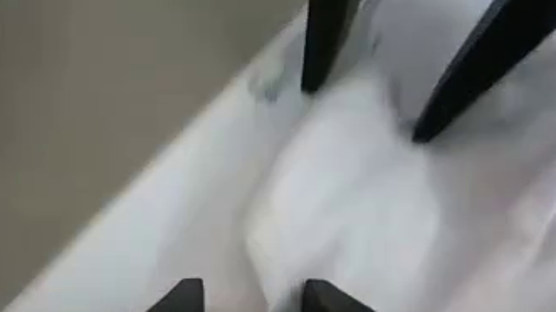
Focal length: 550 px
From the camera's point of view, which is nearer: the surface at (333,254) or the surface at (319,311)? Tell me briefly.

The surface at (319,311), by the look of it.

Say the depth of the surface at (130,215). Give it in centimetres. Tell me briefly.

12.3 cm from the camera.

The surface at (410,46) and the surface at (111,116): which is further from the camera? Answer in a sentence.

I think the surface at (410,46).

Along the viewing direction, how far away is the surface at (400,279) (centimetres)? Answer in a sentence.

It's about 12.3 cm away.

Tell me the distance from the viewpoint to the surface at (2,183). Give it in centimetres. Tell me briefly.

Roughly 11.6 cm from the viewpoint.

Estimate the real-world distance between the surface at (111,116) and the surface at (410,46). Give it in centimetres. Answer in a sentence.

They're about 9.0 cm apart.

